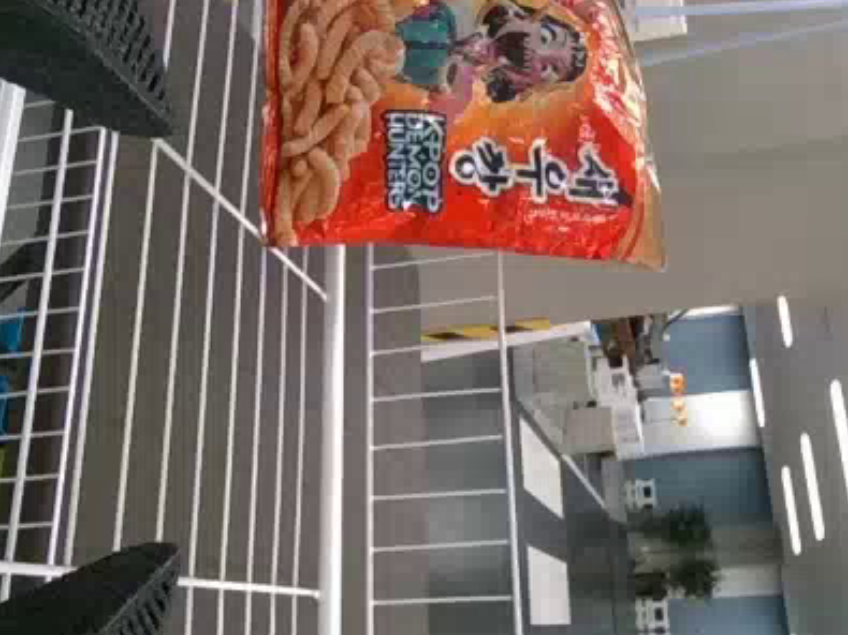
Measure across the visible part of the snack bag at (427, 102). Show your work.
Actual size ≈ 20.4 cm
Edges: (266, 93), (645, 115)
Size in the image = √((645 − 266)² + (115 − 93)²) = 380 px
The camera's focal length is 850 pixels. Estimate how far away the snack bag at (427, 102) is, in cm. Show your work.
Depth = focal length × actual size / size in the image = 850 × 20.4 / 380 = 45.6 cm
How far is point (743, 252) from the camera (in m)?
1.981
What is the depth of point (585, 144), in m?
0.450
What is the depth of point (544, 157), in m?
0.447
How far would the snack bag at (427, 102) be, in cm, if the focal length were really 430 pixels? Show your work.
Depth = focal length × actual size / size in the image = 430 × 20.4 / 380 = 23.1 cm
